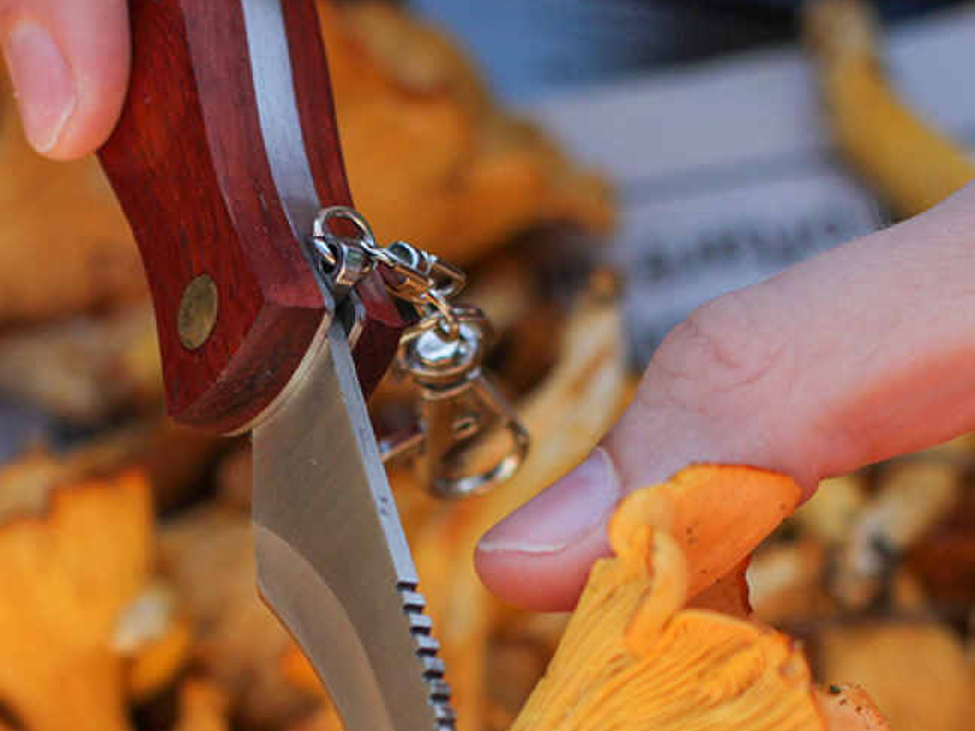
how wide would u say the metal chain at (432, 360) is
Answer: Around 11 millimetres
